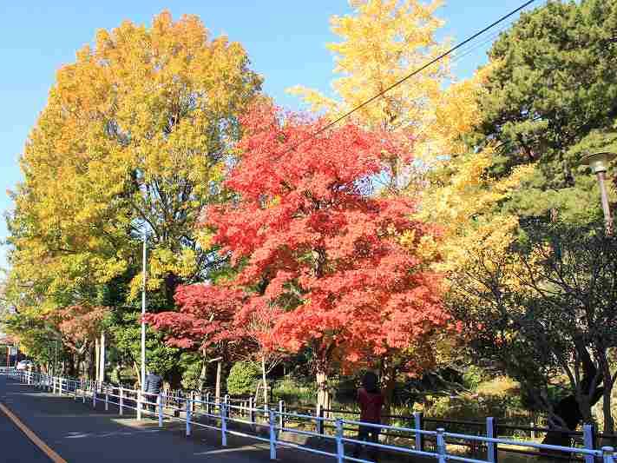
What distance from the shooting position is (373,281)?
1476 centimetres

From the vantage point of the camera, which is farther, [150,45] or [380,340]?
[150,45]

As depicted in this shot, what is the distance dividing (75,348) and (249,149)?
2737 cm

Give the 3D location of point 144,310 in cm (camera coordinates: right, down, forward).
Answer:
(-573, 276, 2209)

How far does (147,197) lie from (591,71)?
806 inches

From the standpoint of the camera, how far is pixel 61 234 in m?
26.0

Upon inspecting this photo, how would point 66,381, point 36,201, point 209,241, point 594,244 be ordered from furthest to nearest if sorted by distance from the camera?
point 66,381
point 36,201
point 209,241
point 594,244

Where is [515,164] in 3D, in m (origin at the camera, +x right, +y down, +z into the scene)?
(9.95, -3.21, 30.68)

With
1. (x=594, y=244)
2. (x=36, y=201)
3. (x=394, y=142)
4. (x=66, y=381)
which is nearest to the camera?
(x=594, y=244)

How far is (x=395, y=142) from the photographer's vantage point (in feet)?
62.7

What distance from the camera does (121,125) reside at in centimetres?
2399

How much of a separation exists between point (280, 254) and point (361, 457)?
21.6 feet

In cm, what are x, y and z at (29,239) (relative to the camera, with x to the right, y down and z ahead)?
(-1195, 34, 2706)

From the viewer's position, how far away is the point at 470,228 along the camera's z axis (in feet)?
61.8

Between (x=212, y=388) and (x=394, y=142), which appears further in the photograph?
(x=212, y=388)

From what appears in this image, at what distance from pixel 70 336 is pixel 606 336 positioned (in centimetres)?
3527

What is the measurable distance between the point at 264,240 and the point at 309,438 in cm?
518

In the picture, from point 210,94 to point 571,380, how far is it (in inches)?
680

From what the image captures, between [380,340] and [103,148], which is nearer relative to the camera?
[380,340]

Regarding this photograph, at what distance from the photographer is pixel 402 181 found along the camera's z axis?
20884 millimetres

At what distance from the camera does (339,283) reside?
48.5 feet

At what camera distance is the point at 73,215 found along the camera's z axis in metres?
24.7

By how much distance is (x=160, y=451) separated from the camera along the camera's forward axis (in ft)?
43.9
